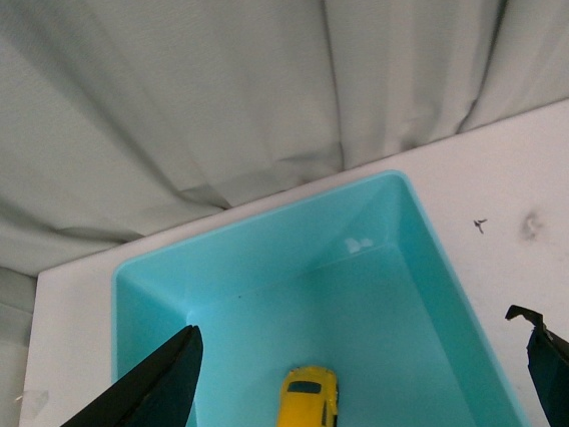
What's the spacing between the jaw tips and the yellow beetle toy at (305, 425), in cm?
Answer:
21.9 cm.
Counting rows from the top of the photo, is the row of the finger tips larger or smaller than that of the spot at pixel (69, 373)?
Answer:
Smaller.
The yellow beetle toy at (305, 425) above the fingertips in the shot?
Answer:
No.
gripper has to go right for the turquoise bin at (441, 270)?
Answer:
Yes.
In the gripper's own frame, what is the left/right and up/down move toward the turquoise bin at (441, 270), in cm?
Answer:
7.7 cm right and 8.8 cm down.
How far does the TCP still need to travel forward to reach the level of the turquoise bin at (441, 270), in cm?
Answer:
15.9 cm.
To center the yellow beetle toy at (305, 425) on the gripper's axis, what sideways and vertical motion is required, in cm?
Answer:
2.0 cm left and 18.9 cm down.
